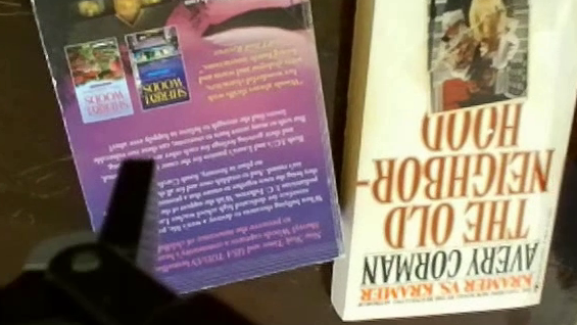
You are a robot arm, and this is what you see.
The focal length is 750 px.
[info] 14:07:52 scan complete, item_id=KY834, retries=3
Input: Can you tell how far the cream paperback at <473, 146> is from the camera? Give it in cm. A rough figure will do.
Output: 35
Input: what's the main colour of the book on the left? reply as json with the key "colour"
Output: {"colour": "purple"}
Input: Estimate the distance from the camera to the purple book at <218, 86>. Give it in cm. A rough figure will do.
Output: 30
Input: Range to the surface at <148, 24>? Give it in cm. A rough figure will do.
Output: 28
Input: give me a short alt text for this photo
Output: upside-down paperbacks on a dark surface
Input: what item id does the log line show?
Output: the item id in the log is KY834.
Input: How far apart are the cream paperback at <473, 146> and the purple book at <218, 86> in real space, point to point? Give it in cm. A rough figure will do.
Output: 12
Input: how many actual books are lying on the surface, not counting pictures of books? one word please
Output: two
